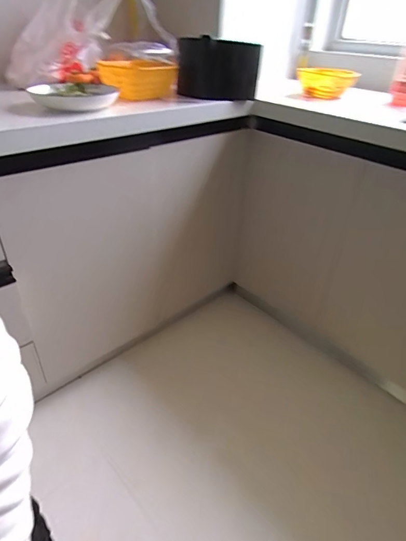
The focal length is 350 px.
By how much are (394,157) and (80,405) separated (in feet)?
3.833

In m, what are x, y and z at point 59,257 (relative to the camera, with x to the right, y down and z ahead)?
(-0.438, -0.039, 1.076)

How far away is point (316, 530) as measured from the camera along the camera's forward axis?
878 millimetres

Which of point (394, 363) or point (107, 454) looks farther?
point (394, 363)

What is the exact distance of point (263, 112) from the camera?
3.489ft

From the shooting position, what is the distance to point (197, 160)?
1138mm

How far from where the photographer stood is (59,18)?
2.977 feet

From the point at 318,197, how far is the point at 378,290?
1.225 feet

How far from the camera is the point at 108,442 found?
3.469 ft

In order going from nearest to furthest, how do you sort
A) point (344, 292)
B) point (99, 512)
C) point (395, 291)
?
point (99, 512) < point (395, 291) < point (344, 292)

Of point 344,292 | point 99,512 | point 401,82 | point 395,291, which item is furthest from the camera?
point 344,292

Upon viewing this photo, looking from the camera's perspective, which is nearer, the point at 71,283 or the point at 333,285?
the point at 71,283

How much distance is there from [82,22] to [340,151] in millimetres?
846

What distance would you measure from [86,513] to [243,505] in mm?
415

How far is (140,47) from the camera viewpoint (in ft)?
3.485

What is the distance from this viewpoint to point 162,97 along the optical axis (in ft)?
3.022

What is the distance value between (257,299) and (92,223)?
0.743 meters

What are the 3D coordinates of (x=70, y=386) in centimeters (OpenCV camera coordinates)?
(-43.0, 37.6, 113.8)

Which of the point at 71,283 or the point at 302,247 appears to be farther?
the point at 302,247

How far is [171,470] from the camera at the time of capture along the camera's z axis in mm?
1017

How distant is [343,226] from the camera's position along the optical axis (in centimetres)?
119.6

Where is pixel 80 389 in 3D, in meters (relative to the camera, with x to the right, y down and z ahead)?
(-0.399, 0.387, 1.147)

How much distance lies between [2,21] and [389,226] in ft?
4.195
